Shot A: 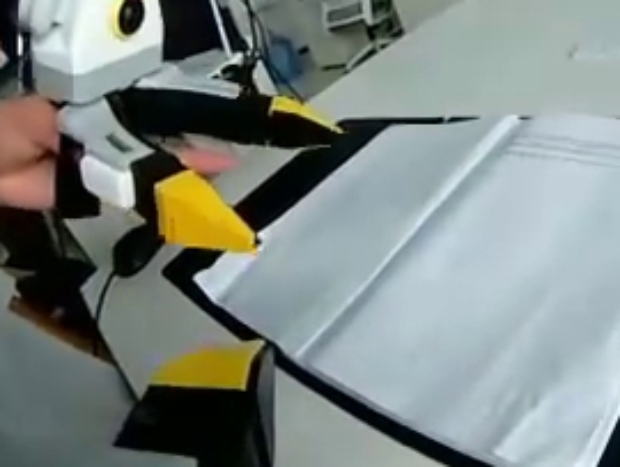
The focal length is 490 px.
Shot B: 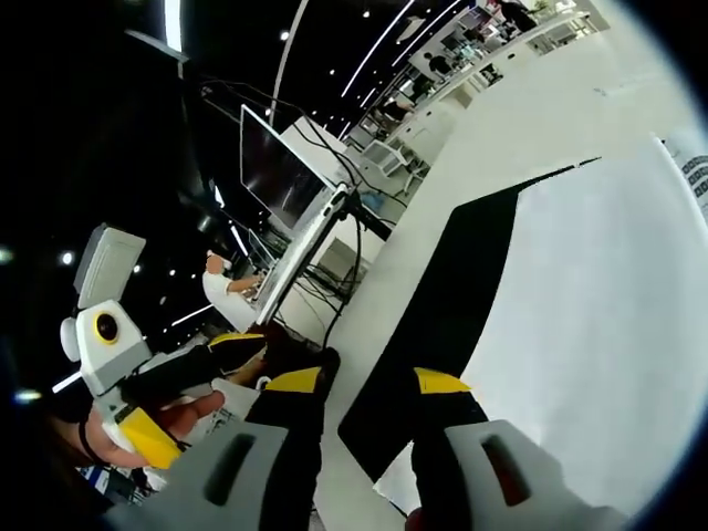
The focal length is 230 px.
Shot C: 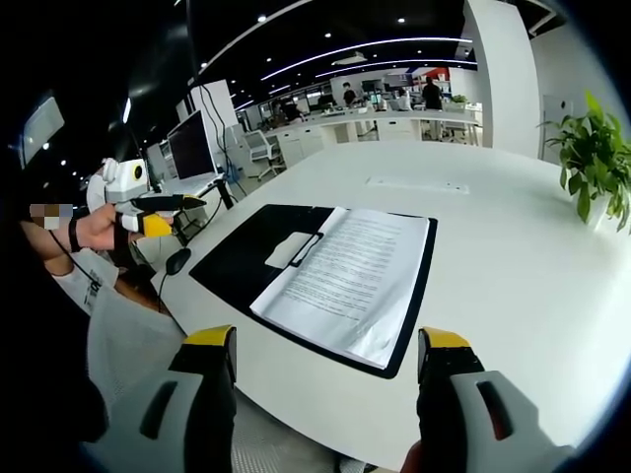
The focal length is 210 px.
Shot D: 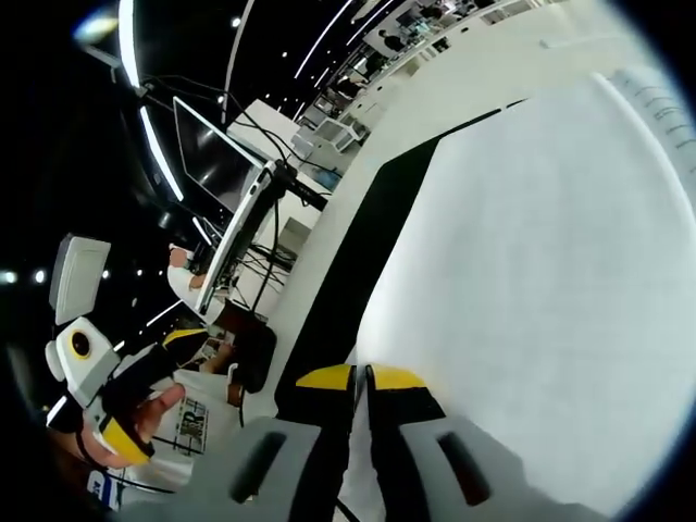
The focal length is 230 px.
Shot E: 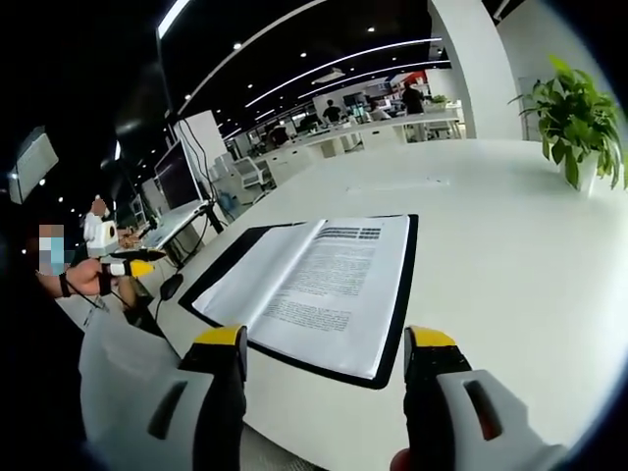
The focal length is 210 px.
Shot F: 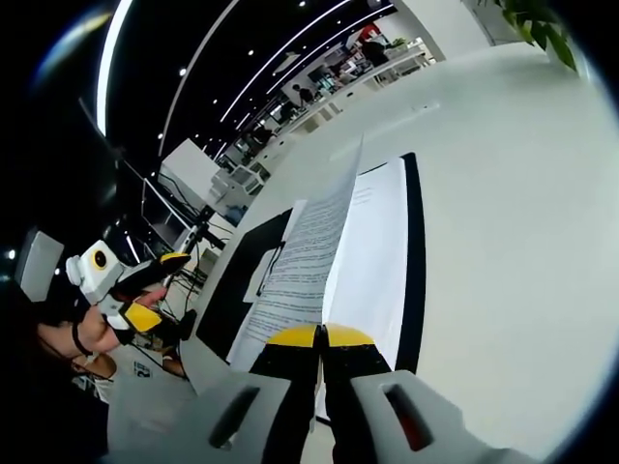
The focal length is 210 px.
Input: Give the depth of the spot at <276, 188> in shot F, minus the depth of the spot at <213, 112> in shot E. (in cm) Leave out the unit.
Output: -331.8
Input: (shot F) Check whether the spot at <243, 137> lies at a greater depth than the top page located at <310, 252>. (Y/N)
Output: Y
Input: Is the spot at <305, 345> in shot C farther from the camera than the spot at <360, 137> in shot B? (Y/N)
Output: N
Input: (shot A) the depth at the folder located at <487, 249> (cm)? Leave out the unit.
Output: 29.7
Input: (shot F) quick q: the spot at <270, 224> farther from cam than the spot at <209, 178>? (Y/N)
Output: N
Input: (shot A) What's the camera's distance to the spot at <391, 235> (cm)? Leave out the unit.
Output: 36.4
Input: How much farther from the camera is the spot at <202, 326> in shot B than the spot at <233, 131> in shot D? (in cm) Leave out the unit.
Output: 119.1
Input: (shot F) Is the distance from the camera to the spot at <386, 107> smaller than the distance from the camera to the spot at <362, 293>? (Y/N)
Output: N
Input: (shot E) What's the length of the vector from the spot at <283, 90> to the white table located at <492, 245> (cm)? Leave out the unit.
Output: 607.9
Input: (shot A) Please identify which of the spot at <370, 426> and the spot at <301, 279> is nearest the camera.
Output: spot at <370, 426>
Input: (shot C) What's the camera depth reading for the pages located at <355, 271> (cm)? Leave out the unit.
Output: 31.1
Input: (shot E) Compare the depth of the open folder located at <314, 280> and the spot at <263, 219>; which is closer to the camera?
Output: open folder located at <314, 280>
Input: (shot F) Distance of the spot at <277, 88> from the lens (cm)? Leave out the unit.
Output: 442.7
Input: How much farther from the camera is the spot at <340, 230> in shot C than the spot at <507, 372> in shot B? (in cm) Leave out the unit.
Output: 28.5
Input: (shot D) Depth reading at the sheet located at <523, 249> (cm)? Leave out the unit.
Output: 8.3
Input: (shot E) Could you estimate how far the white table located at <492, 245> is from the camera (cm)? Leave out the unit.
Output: 23.6
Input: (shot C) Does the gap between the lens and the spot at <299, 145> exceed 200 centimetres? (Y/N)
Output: Y
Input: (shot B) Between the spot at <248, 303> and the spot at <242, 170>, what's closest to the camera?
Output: spot at <242, 170>
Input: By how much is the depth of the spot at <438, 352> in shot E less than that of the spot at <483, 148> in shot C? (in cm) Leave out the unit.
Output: 65.1
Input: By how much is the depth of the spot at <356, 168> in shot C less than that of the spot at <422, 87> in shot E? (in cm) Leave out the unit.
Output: 375.1
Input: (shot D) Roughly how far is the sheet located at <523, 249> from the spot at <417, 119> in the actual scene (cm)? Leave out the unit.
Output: 30.9
